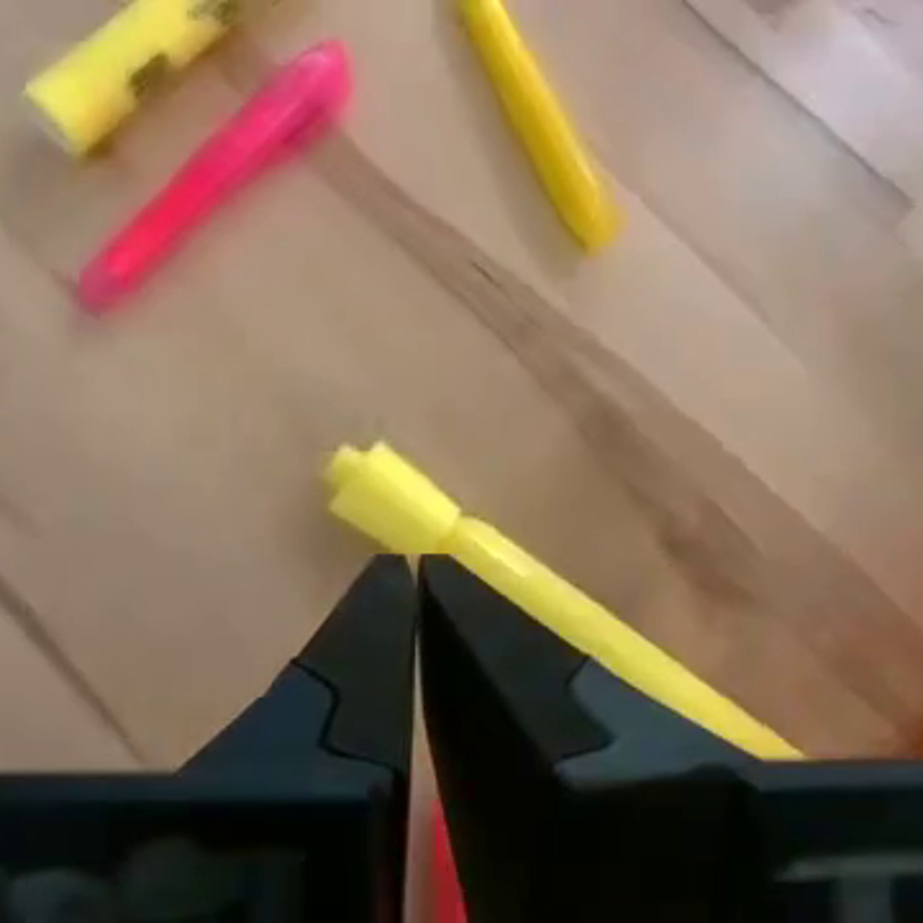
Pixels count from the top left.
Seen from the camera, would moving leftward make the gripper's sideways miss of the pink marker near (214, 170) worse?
no
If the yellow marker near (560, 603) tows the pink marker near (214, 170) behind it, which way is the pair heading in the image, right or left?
right
